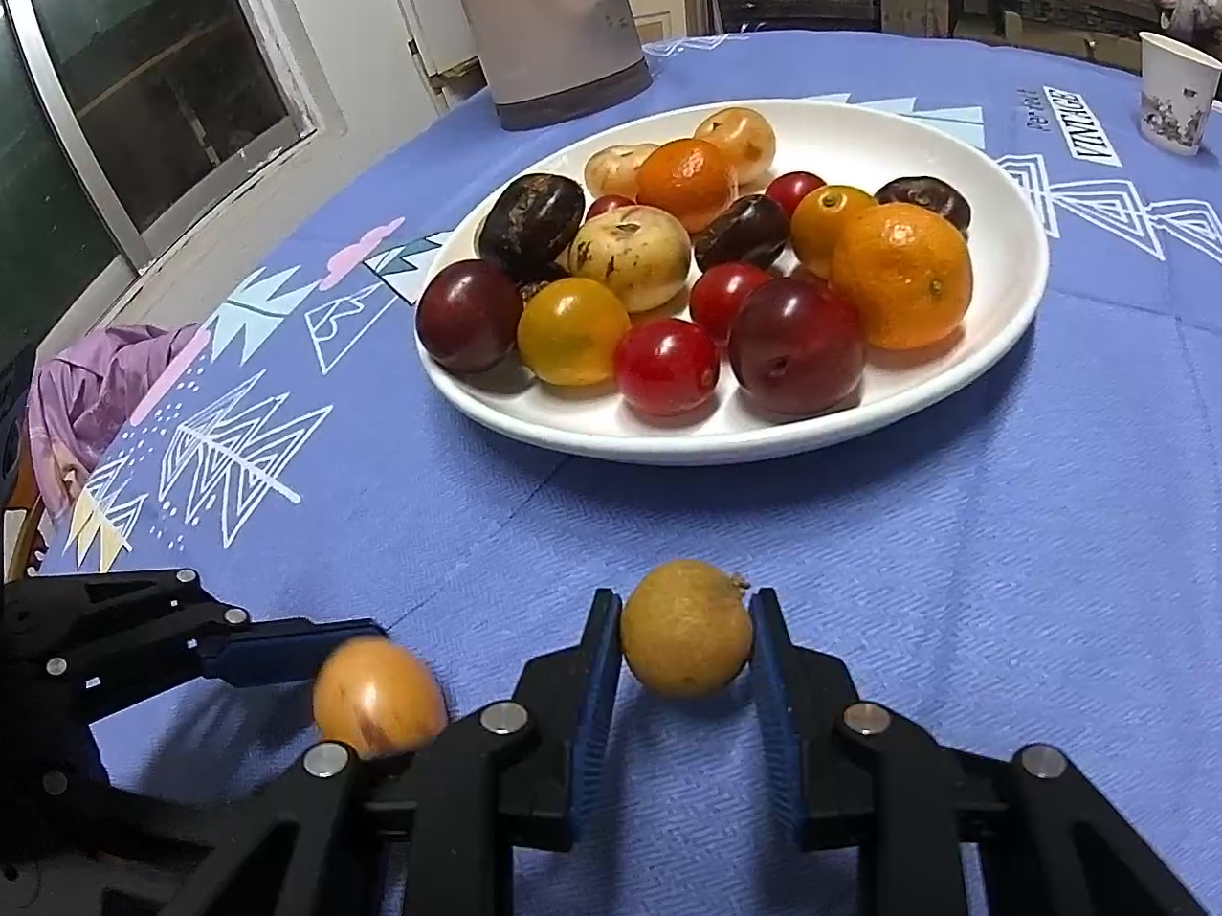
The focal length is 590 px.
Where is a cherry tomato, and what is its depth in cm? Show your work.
Pixel: (667, 361)
Endpoints: (616, 377), (719, 356)
Size in the image = √((719 - 616)² + (377 - 356)²) = 105 px
True size ≈ 3.2 cm
Distance from the camera = focal length × true size / size in the image = 590 × 3.2 / 105 = 18.0 cm
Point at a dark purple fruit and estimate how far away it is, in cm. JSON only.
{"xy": [470, 305], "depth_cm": 17.7}
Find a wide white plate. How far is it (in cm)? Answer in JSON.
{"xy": [853, 145], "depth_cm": 26.8}
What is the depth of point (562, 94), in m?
0.442
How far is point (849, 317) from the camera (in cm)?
15.6
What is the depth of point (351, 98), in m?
1.082
